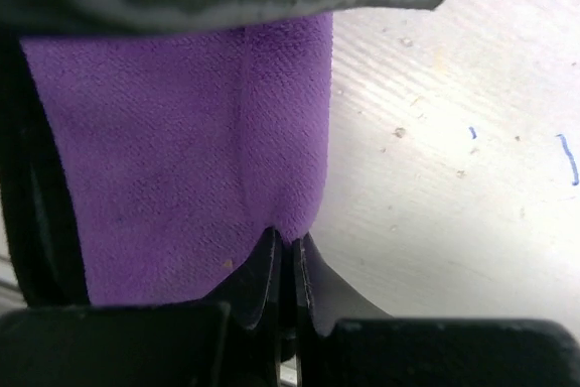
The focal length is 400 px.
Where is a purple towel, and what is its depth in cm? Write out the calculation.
Pixel: (191, 137)
Edges: (66, 173), (327, 152)
Span in the image = √((327 − 66)² + (173 − 152)²) = 262 px
Actual span ≈ 9.7 cm
Depth = focal length × actual span ÷ span in the image = 400 × 9.7 ÷ 262 = 14.8 cm
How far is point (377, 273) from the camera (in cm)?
17.3
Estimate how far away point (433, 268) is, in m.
0.174
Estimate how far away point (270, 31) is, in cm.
12.9
